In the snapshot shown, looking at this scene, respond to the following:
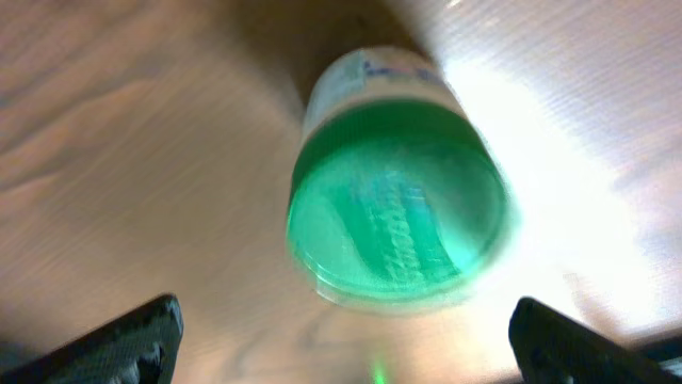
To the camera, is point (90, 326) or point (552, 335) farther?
point (90, 326)

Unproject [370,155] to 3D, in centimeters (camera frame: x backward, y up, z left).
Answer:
(-8.5, 0.9, -0.7)

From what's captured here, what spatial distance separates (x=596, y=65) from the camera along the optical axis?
0.15m

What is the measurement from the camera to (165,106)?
0.535ft

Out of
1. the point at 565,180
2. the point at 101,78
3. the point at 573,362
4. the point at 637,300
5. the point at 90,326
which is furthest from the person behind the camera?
the point at 90,326

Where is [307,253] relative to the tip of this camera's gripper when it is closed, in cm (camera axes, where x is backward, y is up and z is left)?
(-0.9, 1.5, 1.0)

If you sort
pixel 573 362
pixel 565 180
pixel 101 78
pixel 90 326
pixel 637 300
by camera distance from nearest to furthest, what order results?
1. pixel 573 362
2. pixel 101 78
3. pixel 565 180
4. pixel 637 300
5. pixel 90 326

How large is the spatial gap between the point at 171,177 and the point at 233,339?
166mm

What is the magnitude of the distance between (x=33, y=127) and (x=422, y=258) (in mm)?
196

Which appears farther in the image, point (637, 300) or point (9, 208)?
point (637, 300)

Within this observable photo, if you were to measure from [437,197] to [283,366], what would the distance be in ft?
0.94

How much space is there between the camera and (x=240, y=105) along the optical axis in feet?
0.54

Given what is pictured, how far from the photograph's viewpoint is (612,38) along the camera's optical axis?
0.476 feet

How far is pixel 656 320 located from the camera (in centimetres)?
27.4

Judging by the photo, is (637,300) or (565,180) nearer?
(565,180)

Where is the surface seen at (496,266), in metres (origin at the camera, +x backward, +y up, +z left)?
(-0.233, -0.050, -0.103)

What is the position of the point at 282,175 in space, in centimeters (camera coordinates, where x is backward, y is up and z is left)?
(-18.8, 0.9, 3.3)

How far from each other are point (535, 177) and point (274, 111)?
0.14 metres

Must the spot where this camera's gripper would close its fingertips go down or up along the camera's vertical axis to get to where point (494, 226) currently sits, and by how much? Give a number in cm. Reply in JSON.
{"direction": "up", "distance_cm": 2.4}

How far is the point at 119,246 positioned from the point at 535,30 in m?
0.26

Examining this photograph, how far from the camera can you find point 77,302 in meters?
0.26

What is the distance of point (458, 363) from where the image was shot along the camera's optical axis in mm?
316

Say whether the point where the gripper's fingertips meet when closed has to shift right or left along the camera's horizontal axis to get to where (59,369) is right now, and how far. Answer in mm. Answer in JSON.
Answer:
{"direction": "left", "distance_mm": 47}

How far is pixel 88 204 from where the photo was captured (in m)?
0.20

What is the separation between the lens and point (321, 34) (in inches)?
5.66

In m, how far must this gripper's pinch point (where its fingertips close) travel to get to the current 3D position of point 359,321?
0.19

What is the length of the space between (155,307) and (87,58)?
126mm
